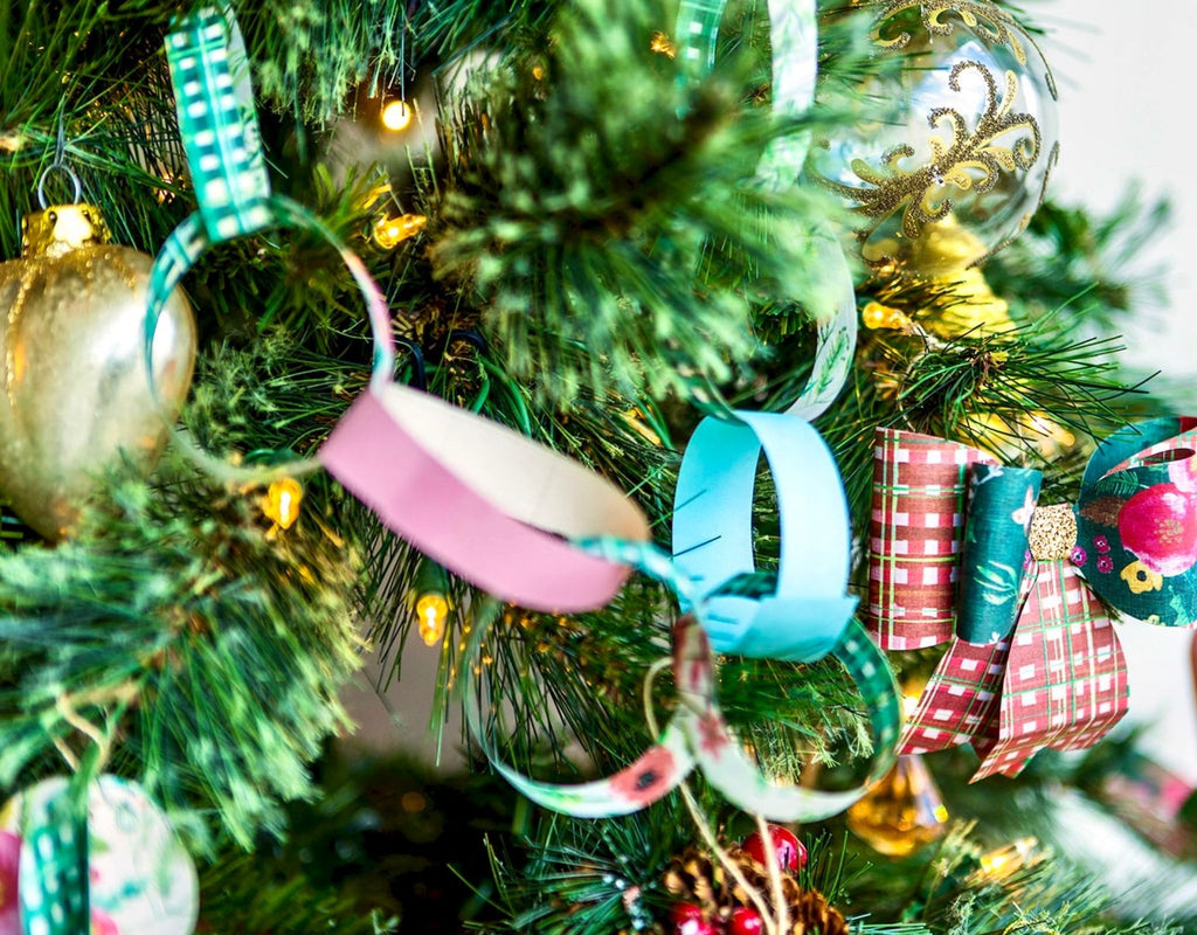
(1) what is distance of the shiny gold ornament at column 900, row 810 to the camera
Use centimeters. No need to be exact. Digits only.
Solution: 64
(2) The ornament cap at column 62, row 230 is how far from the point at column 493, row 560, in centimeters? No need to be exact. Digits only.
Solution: 15
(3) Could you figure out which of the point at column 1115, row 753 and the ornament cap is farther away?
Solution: point at column 1115, row 753
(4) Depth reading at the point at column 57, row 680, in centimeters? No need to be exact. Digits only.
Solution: 34
